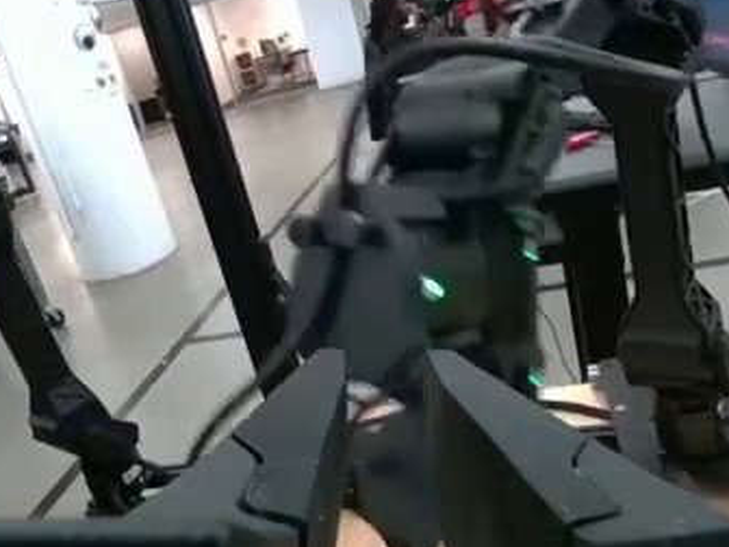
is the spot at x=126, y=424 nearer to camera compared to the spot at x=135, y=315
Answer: yes
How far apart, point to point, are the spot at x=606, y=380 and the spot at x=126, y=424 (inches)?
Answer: 21.2
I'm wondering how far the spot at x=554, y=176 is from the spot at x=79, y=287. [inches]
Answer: 164.5
